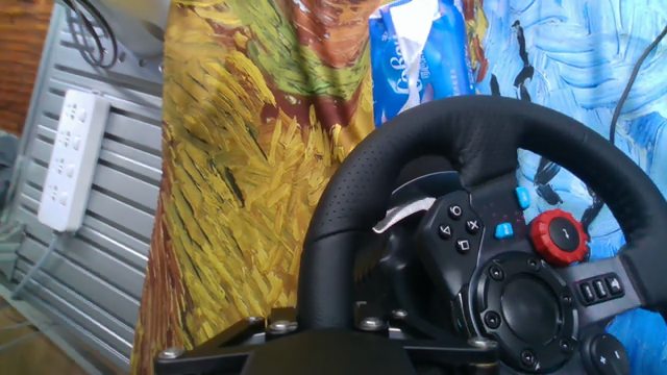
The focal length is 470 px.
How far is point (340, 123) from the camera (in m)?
0.52
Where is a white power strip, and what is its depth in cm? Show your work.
Pixel: (71, 156)
Endpoints: (56, 231), (89, 93)
Size in the image = √((89 − 56)² + (231 − 93)²) = 142 px
Physical size ≈ 19.7 cm
Depth = focal length × physical size / size in the image = 470 × 19.7 / 142 = 65.2 cm
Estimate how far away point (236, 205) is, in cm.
58.0
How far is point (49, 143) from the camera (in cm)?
72.5
